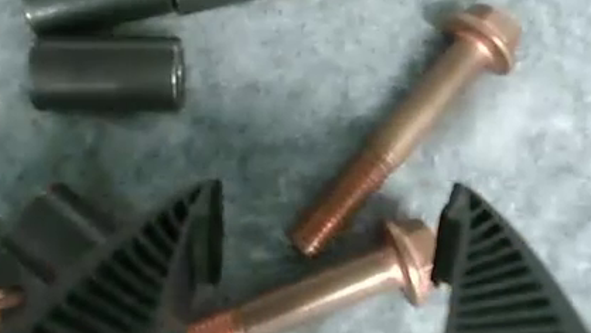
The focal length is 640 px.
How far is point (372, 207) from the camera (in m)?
0.149
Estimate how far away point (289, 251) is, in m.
0.146
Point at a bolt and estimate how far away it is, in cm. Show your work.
Pixel: (487, 33)
Opposite edges: (290, 234), (508, 15)
Span in the image = √((508 - 290)² + (234 - 15)²) = 309 px
Real span ≈ 7.2 cm
Distance from the camera = focal length · real span / span in the image = 640 · 7.2 / 309 = 14.9 cm
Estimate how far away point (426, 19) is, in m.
0.165
